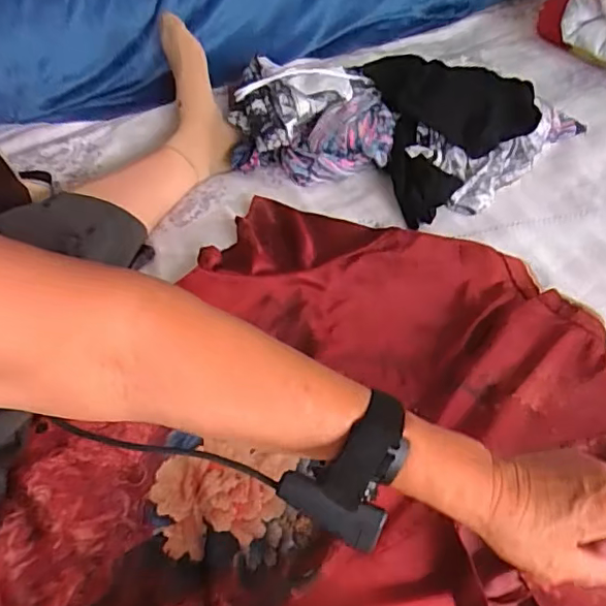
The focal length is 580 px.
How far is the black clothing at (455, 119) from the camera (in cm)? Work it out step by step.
Endpoints: (374, 89), (534, 90)
True size ≈ 21.5 cm
Size in the image = sqrt((534 - 374)^2 + (90 - 89)^2) = 160 px
Distance from the camera = focal length * true size / size in the image = 580 * 21.5 / 160 = 77.9 cm
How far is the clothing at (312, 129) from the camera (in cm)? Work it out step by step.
Endpoints: (229, 118), (396, 119)
True size ≈ 22.8 cm
Size in the image = sqrt((396 - 229)^2 + (119 - 118)^2) = 167 px
Distance from the camera = focal length * true size / size in the image = 580 * 22.8 / 167 = 79.2 cm
